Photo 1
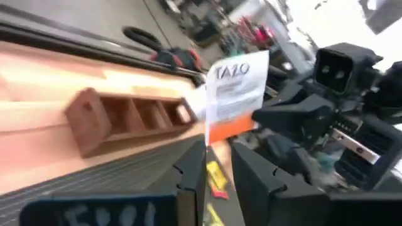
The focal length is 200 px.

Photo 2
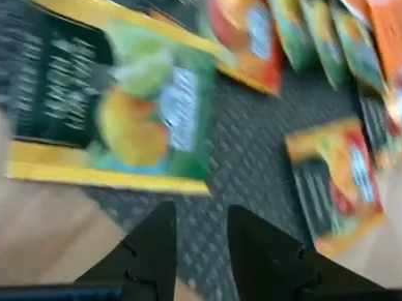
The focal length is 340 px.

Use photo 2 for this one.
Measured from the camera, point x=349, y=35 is 211 mm away.
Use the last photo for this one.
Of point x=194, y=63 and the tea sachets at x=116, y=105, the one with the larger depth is point x=194, y=63.
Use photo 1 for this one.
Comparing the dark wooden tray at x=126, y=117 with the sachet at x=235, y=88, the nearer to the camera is the sachet.
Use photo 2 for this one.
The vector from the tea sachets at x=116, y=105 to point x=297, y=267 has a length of 79 mm.
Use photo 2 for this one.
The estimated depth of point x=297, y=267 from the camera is 67 mm.
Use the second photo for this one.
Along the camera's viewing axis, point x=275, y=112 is 175 mm out.
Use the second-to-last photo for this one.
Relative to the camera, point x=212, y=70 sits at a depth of 156 mm.
